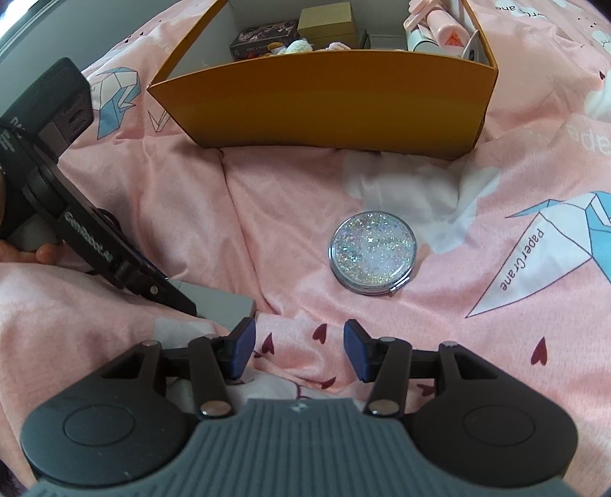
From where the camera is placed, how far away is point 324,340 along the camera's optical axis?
0.190 m

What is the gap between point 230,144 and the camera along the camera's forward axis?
29.9cm

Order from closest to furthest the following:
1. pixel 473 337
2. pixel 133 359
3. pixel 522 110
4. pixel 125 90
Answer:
pixel 133 359 → pixel 473 337 → pixel 522 110 → pixel 125 90

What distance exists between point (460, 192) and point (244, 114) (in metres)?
0.205

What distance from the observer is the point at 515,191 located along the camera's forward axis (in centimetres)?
15.8

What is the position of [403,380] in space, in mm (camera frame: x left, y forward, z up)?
(-28, 71, -34)

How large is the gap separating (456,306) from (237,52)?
39.5 centimetres

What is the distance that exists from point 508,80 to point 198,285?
1.217 feet

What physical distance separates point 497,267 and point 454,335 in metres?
0.052

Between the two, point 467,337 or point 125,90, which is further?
point 125,90

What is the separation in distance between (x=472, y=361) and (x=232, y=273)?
0.653 ft

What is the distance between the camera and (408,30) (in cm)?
20.6

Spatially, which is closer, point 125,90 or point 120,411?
point 120,411

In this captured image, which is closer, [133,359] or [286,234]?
[133,359]

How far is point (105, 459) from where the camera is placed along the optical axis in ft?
0.108

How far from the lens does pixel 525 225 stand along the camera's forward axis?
140 mm

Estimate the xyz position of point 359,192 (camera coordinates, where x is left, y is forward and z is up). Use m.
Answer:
(-0.053, 0.250, 0.059)

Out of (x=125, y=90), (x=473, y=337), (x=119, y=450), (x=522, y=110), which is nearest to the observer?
(x=119, y=450)

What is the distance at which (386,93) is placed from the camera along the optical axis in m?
0.182

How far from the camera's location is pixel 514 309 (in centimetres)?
13.2

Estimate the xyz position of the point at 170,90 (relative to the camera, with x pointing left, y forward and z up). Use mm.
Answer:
(122, 215, 157)

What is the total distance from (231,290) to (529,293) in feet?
0.716

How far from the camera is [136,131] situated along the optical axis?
289mm
